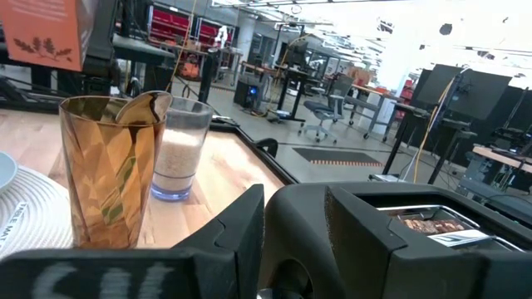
<question>Going to the amber cup located at column 104, row 175 and then back again, does the gripper move rightward first, in the camera's view?</question>
<answer>no</answer>
<question>After giving the photo a quarter turn to the right, is the gripper below or above the amber cup located at column 104, row 175?</question>
<answer>below</answer>
